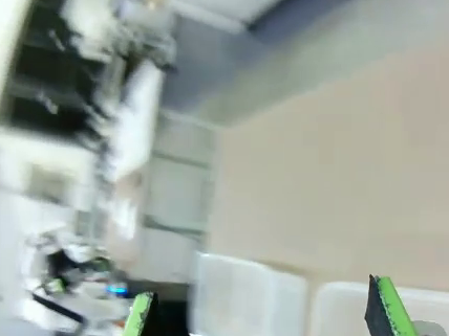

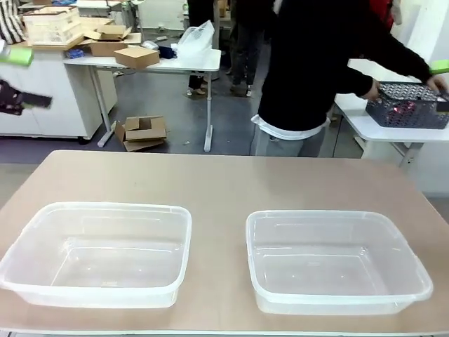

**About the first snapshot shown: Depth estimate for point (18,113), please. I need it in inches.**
161.6 inches

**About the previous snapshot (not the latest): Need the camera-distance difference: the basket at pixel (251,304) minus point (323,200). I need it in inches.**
6.2 inches

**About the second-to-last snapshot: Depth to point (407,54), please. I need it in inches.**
22.0 inches

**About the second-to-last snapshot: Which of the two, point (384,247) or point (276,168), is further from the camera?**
point (276,168)

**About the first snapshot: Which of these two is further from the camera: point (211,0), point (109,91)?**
point (109,91)

